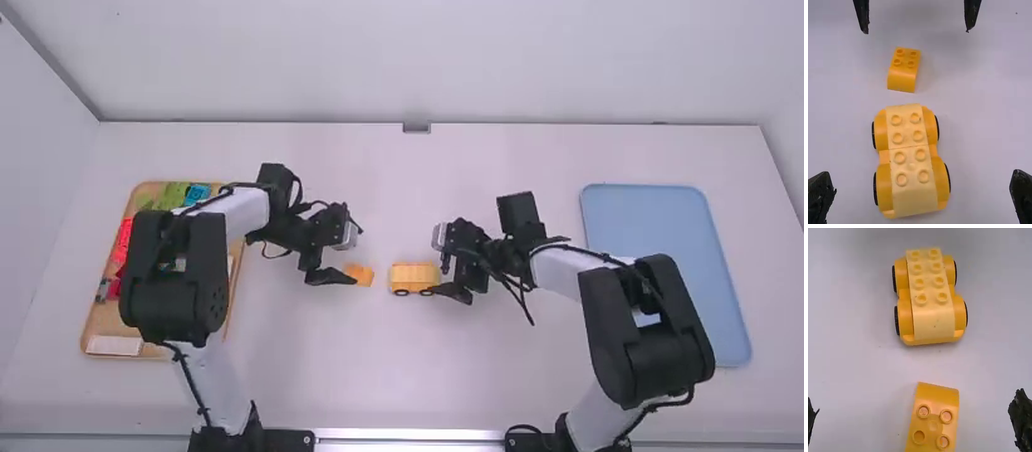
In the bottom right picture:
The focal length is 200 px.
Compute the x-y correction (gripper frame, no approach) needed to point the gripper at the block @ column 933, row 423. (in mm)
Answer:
right by 17 / down by 41
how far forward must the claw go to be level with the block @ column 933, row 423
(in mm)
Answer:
25
